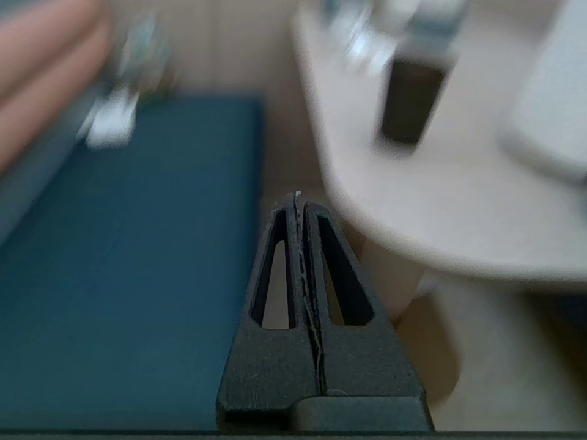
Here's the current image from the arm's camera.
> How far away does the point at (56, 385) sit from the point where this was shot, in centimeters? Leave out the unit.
52.5
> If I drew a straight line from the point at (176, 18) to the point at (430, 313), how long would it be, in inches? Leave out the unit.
47.8
